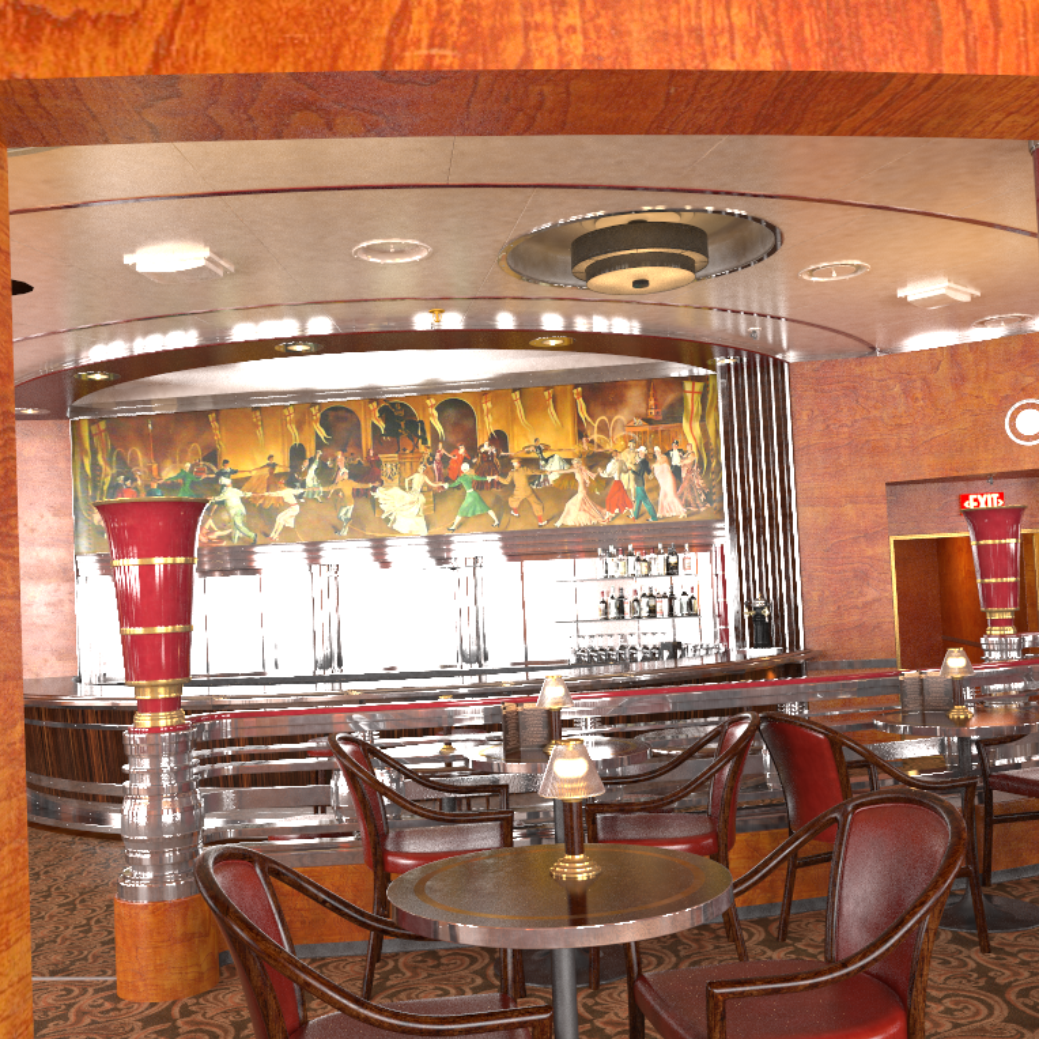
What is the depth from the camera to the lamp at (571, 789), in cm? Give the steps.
Opposite edges: (575, 739), (564, 880)
Actual size parallel to the image plane ≈ 27.2 cm
Size in the image = √((575 - 564)² + (880 - 739)²) = 141 px
Focal length ≈ 1210 px
Depth = focal length × actual size / size in the image = 1210 × 27.2 / 141 = 233.4 cm
